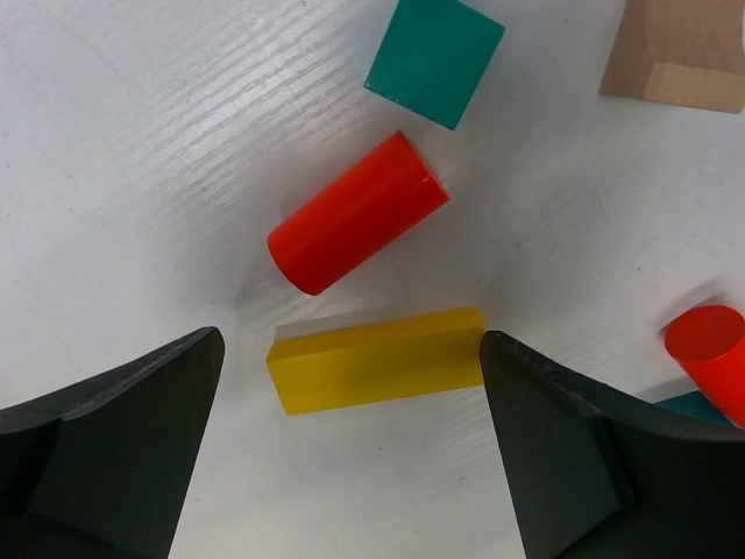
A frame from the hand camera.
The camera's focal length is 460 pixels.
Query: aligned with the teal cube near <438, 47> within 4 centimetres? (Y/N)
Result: N
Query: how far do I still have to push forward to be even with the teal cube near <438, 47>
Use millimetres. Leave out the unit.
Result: 26
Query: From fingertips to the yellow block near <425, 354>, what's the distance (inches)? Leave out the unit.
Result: 1
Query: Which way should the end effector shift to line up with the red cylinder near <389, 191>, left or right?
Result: right
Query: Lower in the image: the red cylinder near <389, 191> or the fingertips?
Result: the fingertips
